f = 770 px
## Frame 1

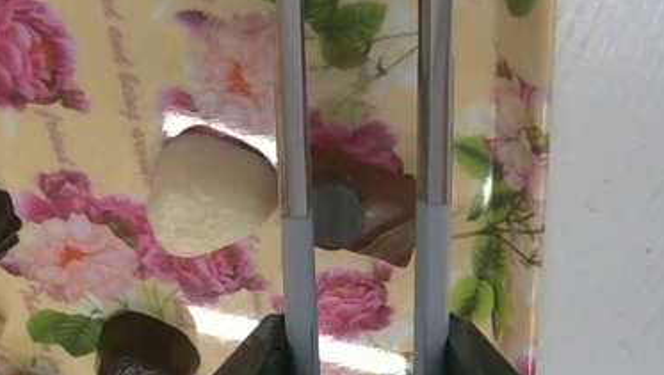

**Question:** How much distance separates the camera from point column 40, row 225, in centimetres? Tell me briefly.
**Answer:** The camera depth at point column 40, row 225 is 21.4cm.

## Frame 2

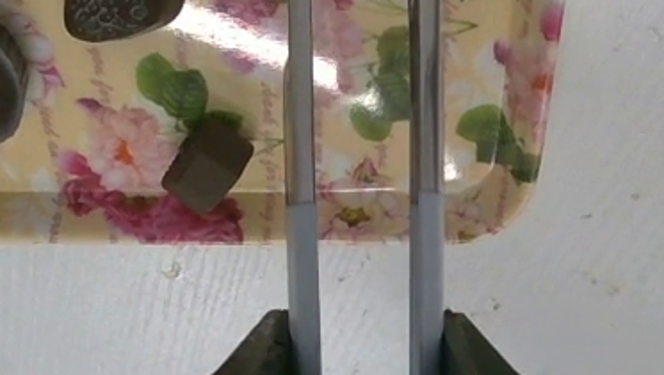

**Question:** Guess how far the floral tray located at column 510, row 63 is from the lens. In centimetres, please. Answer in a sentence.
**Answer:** The floral tray located at column 510, row 63 has a depth from the camera of 22.2cm.

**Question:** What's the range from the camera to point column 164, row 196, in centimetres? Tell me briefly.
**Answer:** Point column 164, row 196 sits 25.1cm from the camera.

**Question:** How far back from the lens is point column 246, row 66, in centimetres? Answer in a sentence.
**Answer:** From where the picture was taken, point column 246, row 66 is about 22.7cm away.

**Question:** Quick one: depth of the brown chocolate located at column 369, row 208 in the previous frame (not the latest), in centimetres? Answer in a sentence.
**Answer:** From the look of it, the brown chocolate located at column 369, row 208 in the previous frame (not the latest) is 19.3cm from the camera.

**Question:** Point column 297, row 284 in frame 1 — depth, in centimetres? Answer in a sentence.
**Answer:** Point column 297, row 284 in frame 1 has a depth from the camera of 12.9cm.

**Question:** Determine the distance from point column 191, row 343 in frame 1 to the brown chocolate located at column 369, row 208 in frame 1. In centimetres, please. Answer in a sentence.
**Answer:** The estimated distance from the brown chocolate located at column 369, row 208 in frame 1 to point column 191, row 343 in frame 1 is 7.8cm.

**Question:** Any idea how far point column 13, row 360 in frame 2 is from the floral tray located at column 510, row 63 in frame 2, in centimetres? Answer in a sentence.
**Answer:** distance from point column 13, row 360 in frame 2 to the floral tray located at column 510, row 63 in frame 2 is roughly 21.6cm

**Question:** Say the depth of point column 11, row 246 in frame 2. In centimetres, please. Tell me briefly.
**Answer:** Point column 11, row 246 in frame 2 sits 27.0cm from the camera.

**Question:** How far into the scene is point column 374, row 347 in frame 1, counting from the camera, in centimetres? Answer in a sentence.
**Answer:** The image puts point column 374, row 347 in frame 1 at a depth of 23.6cm.

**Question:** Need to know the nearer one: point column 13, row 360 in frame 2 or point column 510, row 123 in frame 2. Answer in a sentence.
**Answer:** Between point column 13, row 360 in frame 2 and point column 510, row 123 in frame 2, the one that comes first in depth is point column 510, row 123 in frame 2.

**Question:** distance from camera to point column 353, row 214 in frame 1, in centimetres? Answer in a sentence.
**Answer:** Point column 353, row 214 in frame 1 is at a depth of 18.2cm.

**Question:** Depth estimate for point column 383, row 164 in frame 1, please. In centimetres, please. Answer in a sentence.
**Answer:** The image puts point column 383, row 164 in frame 1 at a depth of 20.3cm.

